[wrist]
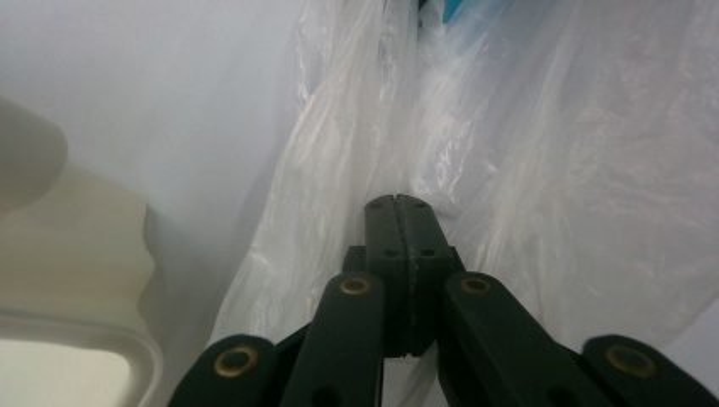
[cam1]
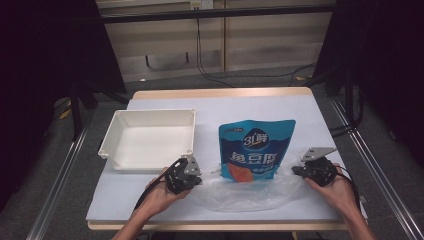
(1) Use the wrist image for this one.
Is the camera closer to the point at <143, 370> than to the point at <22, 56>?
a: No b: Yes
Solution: b
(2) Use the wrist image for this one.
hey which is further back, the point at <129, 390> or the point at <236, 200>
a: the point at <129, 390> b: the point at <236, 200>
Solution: b
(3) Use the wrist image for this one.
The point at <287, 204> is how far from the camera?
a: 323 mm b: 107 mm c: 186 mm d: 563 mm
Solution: b
